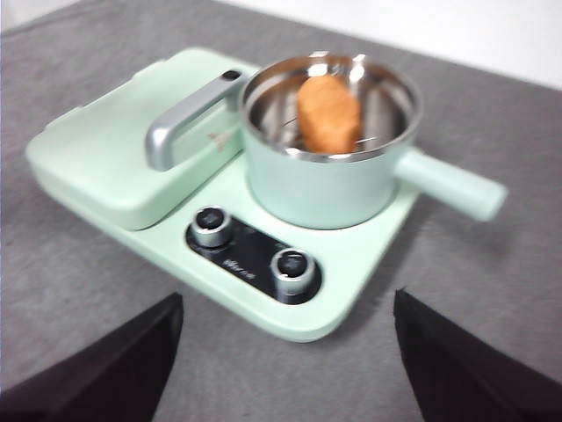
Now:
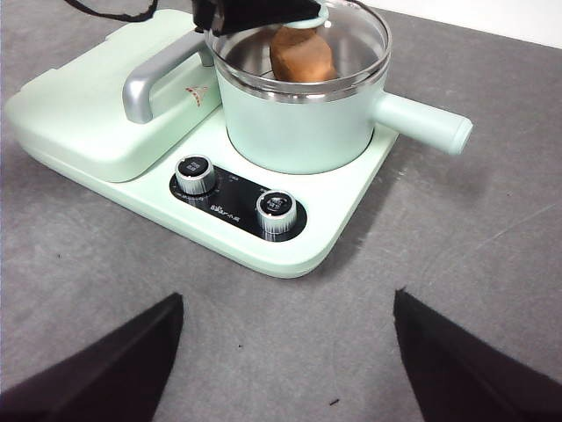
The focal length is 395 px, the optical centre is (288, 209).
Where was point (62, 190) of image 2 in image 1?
[78, 228]
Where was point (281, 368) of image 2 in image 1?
out of view
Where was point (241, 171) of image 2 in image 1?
[259, 223]
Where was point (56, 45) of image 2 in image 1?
[85, 77]
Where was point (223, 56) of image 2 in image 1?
[247, 108]
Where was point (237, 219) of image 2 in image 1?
[251, 276]
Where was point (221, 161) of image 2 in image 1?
[239, 210]
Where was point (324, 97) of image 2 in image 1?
[348, 157]
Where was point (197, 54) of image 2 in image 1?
[222, 101]
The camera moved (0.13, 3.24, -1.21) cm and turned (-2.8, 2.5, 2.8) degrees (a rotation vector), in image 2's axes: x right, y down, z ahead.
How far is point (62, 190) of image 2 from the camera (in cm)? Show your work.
In image 1: (78, 228)
Lens distortion: small
With the camera's turn undone = (78, 228) rotated by (2.8, -2.5, -2.8) degrees = (57, 220)
Disparity in y = 220 - 190 = 30 px
Pixels from centre = 220 - 209 = 11 px
Depth = (focal length * move down - pixels from centre * move ahead) / disparity = (395 * 3.24 - 11 * (-1.21)) / 30 = (1279.8 - (-13.31)) / 30 = 1293.11 / 30 = 43.1 cm
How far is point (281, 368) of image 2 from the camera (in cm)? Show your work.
In image 1: out of view, so can't triangulate
Estimated depth: about 31.4 cm
